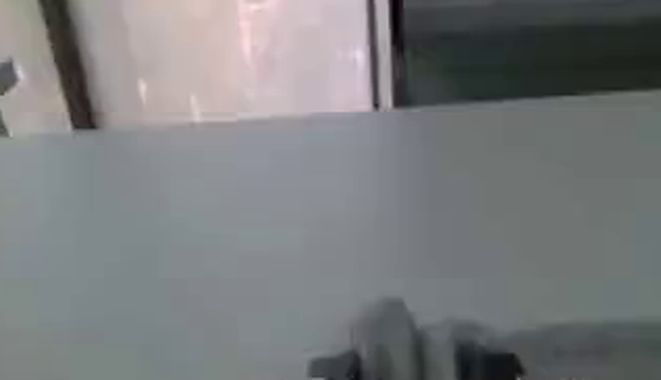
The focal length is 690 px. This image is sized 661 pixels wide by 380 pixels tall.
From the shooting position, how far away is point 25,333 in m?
0.260

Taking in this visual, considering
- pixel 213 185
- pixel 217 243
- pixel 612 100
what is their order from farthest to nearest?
1. pixel 612 100
2. pixel 213 185
3. pixel 217 243

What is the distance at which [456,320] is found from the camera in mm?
243

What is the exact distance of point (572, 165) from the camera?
1.129 ft

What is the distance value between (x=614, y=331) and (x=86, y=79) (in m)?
1.585

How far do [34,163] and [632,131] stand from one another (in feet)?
1.113

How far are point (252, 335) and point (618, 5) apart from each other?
0.833m

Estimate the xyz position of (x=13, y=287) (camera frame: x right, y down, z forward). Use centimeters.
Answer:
(-12.9, 4.0, 28.8)

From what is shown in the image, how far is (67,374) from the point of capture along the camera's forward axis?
0.238 meters

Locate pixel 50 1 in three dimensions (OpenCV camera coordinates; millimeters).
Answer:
(-606, -412, 1538)

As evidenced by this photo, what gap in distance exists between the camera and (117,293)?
0.278 meters

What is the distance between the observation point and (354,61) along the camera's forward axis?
155.8cm

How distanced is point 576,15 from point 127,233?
0.771m

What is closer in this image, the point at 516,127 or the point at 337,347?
the point at 337,347

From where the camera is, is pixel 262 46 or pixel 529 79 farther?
pixel 262 46

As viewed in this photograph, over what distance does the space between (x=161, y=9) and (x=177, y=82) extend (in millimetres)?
167

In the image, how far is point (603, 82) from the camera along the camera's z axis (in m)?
1.342

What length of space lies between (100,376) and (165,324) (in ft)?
0.101

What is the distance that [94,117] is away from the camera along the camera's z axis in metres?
1.675

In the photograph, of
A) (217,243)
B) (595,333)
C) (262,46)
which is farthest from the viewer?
(262,46)

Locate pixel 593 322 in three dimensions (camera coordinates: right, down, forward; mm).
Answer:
(93, 47, 235)

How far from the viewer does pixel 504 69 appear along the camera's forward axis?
133.3cm

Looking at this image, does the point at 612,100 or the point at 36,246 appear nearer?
the point at 36,246
